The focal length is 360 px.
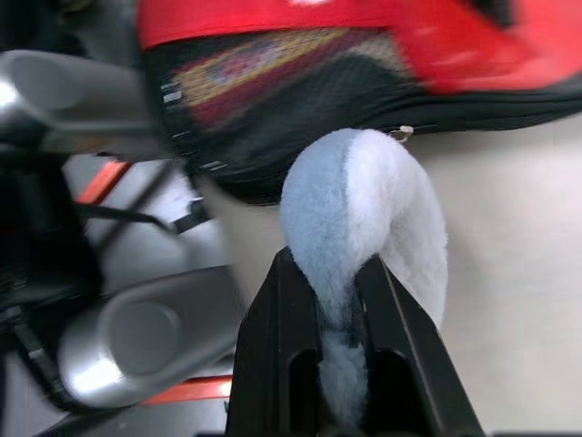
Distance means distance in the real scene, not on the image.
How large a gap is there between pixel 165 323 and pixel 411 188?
267 millimetres

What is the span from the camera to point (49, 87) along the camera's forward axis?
31.2cm

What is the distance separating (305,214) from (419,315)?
0.096 ft

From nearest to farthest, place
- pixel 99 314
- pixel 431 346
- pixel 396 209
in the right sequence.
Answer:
pixel 431 346
pixel 396 209
pixel 99 314

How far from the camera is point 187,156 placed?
0.17 metres

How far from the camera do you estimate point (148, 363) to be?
288mm

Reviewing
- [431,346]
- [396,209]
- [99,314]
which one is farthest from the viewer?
[99,314]

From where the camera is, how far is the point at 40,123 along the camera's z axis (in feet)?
1.01

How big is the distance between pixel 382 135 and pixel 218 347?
314 mm

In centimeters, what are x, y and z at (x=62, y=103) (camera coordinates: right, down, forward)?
(-20.2, -10.3, 31.9)

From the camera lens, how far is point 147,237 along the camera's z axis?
2.942 feet

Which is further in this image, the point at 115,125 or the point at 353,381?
the point at 115,125

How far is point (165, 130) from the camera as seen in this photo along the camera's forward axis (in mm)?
176

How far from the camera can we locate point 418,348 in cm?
6.1

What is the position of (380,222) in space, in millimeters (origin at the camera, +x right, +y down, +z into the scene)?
(20, 1, 74)

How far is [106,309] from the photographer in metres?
0.28

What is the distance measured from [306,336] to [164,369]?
10.91 inches

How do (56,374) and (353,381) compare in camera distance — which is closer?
(353,381)

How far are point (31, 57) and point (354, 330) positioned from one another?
36.7 centimetres

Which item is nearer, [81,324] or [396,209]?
[396,209]

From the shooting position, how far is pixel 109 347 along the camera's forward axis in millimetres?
276

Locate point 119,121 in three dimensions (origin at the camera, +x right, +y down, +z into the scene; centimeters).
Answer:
(-17.4, -10.1, 37.2)
